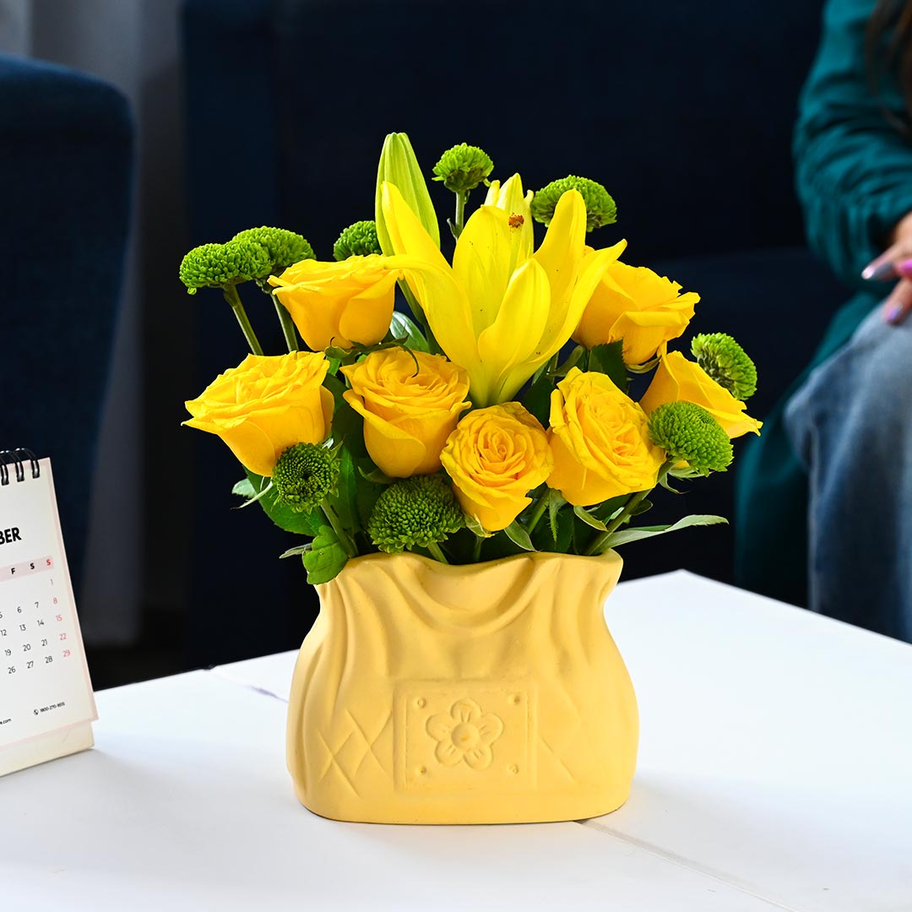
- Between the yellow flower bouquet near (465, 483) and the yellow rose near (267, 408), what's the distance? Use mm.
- 84mm.
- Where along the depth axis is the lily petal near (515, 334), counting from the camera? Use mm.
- 852mm.
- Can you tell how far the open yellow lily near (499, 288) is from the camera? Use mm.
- 867mm.
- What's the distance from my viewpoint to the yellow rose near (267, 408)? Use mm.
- 834mm.
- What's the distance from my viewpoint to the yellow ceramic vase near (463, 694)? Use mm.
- 901mm.
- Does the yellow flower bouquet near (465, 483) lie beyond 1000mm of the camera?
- No.
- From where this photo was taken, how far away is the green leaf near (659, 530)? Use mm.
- 900mm.
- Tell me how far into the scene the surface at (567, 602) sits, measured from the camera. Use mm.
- 903mm.
